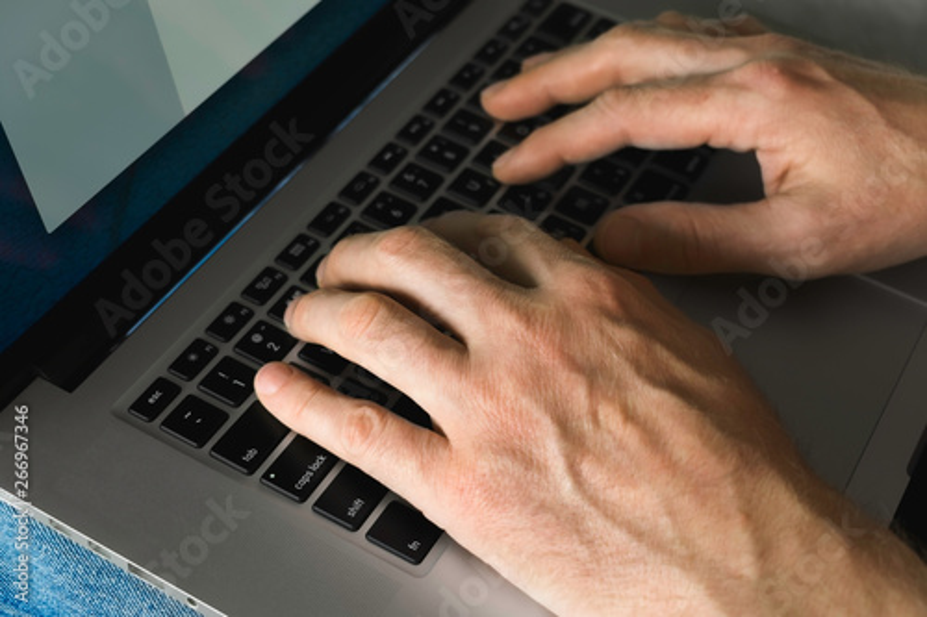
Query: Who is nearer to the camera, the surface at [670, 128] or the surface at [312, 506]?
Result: the surface at [312, 506]
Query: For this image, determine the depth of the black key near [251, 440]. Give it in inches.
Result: about 20.5 inches
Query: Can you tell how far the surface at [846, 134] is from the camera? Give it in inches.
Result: about 23.0 inches
